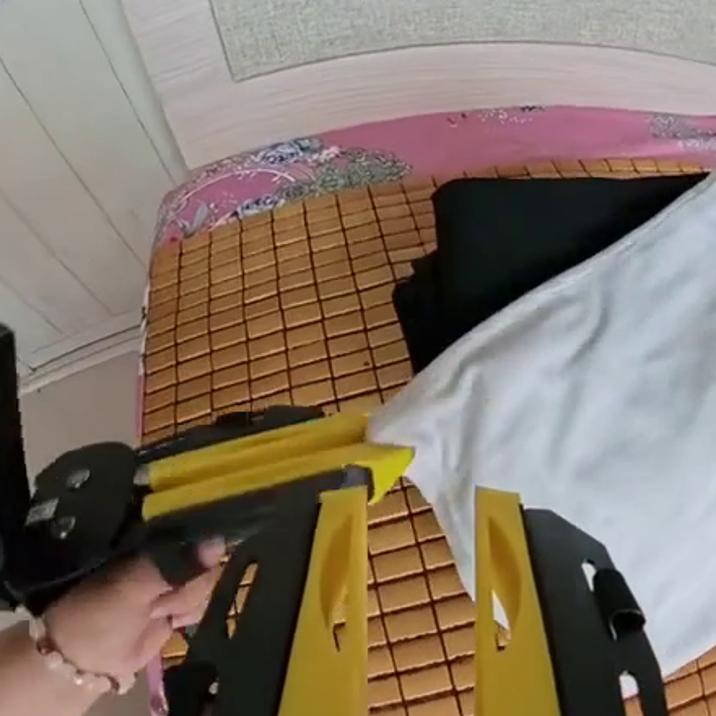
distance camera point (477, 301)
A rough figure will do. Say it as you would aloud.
eighteen centimetres
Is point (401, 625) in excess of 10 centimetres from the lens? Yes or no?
yes
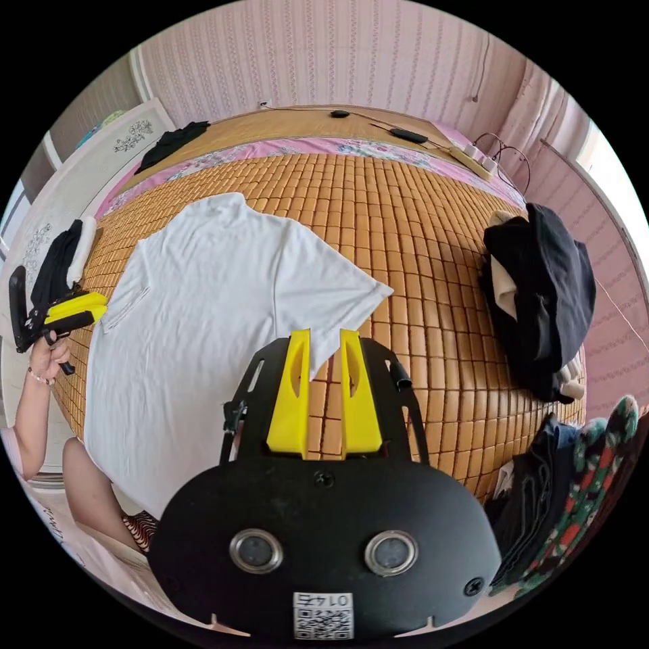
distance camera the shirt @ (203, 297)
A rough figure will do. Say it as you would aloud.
twenty-one centimetres
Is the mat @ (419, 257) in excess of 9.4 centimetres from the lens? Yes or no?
yes
